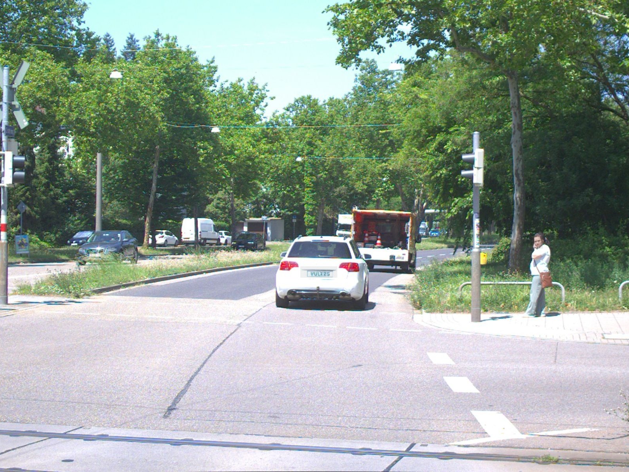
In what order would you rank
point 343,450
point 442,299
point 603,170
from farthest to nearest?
1. point 603,170
2. point 442,299
3. point 343,450

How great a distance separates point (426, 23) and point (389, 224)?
1593cm

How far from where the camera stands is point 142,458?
349 inches

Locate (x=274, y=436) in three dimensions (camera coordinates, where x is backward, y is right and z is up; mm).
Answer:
(-10006, -293, -1474)

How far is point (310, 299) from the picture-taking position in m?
25.9

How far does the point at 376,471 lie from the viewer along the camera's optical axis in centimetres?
869

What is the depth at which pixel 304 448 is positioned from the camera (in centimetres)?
945

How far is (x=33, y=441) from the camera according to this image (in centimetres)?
958

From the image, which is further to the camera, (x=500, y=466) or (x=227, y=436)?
(x=227, y=436)

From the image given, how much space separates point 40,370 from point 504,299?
13.2 metres

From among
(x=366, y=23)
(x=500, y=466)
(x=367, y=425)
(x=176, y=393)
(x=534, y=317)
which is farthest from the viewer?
(x=366, y=23)

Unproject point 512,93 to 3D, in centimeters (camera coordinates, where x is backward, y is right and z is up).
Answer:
(-4485, 656, 472)

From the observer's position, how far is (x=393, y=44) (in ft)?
115

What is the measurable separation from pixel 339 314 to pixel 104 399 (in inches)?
499

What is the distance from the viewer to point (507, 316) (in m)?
24.1

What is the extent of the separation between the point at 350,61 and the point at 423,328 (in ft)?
50.4

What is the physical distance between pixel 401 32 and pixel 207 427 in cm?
2864

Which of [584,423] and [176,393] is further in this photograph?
[176,393]

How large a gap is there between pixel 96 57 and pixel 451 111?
28.5 metres

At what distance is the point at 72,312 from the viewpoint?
22.5 meters

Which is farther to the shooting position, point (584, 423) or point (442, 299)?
point (442, 299)

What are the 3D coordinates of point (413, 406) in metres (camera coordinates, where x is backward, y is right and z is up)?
(-11.74, 0.86, -1.47)

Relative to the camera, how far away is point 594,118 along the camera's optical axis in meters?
42.3
